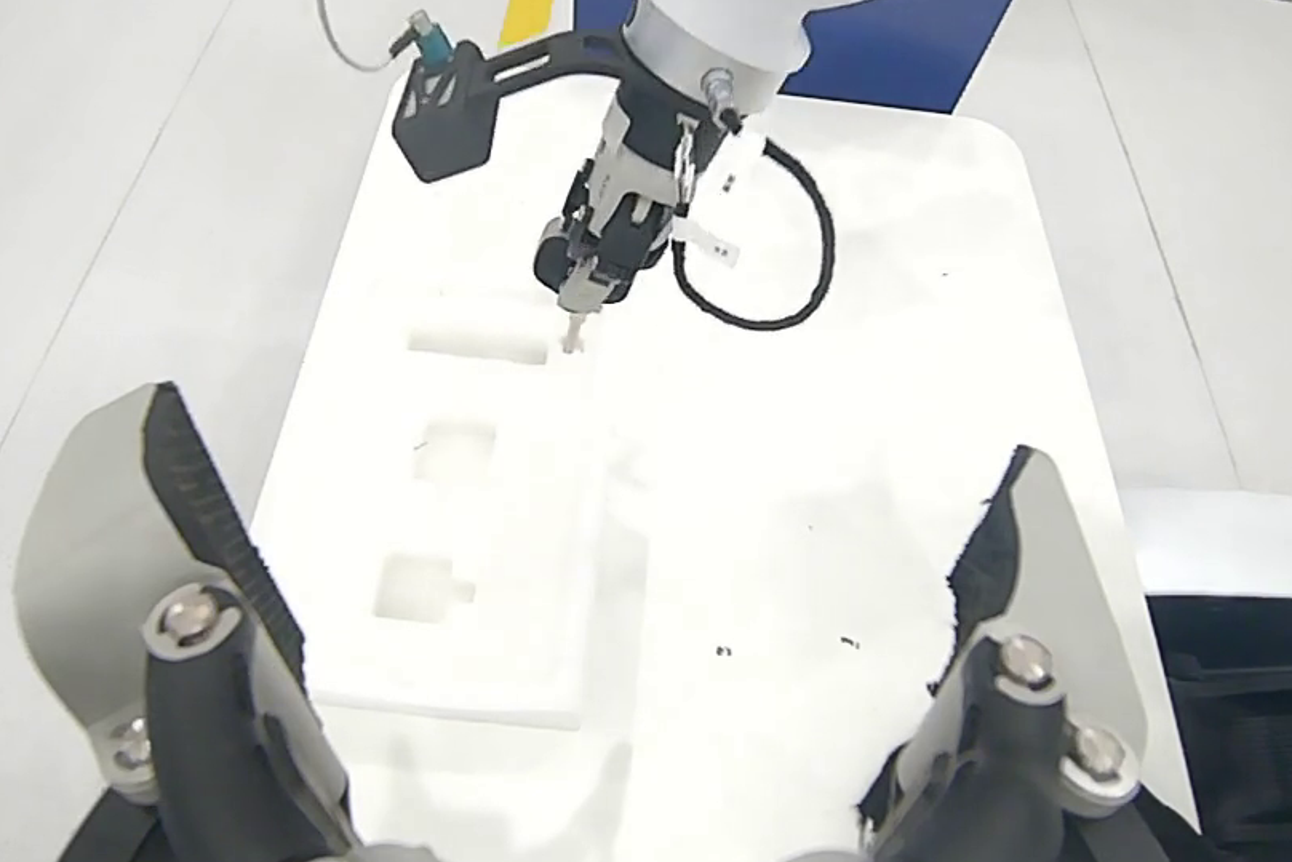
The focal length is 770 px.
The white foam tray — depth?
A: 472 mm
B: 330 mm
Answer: A
